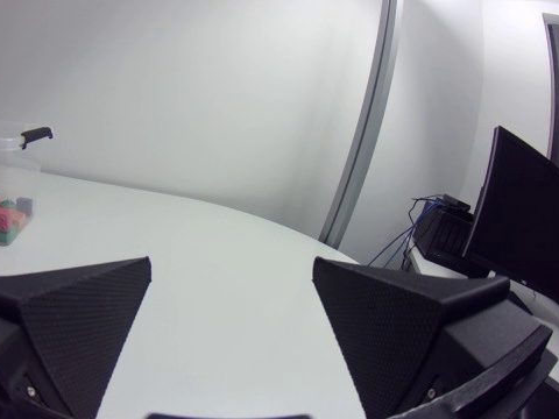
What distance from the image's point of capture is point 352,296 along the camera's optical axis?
0.08 m

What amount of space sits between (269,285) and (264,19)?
0.76m

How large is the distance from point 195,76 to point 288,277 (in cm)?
59.3

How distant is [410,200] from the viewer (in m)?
1.25

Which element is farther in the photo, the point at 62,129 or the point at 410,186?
the point at 410,186

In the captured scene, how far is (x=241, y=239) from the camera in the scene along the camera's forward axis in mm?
612

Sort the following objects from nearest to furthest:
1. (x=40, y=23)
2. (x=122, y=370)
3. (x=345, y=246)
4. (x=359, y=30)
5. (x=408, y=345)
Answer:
(x=408, y=345) → (x=122, y=370) → (x=40, y=23) → (x=359, y=30) → (x=345, y=246)

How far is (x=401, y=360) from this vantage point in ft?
0.17

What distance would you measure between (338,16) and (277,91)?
15.61 inches

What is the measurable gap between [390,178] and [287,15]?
2.623 ft

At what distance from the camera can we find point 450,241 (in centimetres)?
88.0

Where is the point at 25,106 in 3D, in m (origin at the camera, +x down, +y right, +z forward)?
(-0.298, -0.722, 0.452)

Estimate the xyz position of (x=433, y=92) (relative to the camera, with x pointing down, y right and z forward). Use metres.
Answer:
(-0.561, 0.805, 1.078)

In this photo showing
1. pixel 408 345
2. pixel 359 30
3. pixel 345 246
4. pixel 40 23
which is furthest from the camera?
pixel 345 246

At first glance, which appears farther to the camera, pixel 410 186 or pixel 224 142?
pixel 410 186

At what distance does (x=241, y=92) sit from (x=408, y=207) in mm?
1000

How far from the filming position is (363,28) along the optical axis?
0.82 m

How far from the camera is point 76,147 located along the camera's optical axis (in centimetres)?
58.0

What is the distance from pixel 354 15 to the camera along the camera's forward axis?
783mm

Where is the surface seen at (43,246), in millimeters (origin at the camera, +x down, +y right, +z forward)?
(67, -374, 298)

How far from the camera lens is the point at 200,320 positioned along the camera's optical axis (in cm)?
32.0

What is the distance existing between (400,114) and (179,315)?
1.12 meters
